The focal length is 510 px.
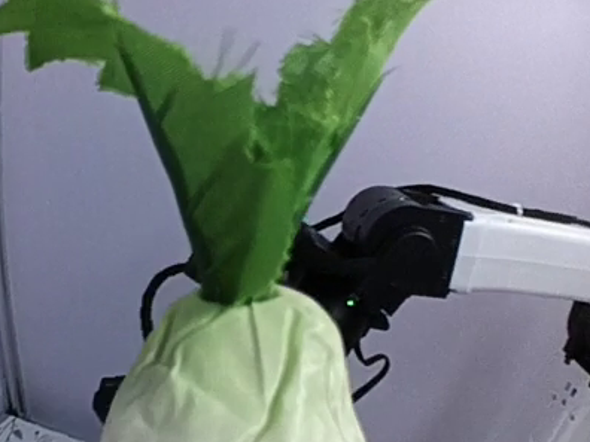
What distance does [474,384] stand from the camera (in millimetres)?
650

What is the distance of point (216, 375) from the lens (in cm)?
7.5

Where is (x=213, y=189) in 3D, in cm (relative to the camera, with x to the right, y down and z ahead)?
(-1.3, -0.5, 8.2)

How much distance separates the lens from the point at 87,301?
0.713 metres

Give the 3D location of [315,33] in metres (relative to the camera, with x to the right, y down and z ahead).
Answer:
(0.028, -0.226, 0.586)

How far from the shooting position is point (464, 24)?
561 millimetres

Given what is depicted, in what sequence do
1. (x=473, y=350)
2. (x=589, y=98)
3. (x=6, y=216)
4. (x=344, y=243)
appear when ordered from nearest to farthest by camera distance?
(x=344, y=243) < (x=589, y=98) < (x=473, y=350) < (x=6, y=216)

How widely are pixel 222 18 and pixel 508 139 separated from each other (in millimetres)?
379

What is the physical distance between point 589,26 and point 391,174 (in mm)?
325

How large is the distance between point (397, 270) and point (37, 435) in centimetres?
69.1

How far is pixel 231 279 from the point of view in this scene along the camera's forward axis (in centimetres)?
8.5

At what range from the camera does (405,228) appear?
30.5 centimetres

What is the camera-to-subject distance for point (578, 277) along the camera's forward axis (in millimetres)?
338

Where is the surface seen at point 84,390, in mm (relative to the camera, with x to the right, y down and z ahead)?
(-342, 279, 750)

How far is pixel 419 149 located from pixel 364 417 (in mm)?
374

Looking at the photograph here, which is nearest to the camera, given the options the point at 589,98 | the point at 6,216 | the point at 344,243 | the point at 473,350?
the point at 344,243

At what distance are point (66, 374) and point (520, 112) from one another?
77.5 centimetres

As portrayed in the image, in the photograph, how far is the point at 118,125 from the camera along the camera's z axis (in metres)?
0.651

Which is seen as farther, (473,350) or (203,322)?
(473,350)

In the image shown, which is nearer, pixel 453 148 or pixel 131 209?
pixel 453 148

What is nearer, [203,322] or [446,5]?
[203,322]

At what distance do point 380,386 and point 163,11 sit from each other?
0.576m

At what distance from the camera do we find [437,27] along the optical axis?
1.857 feet
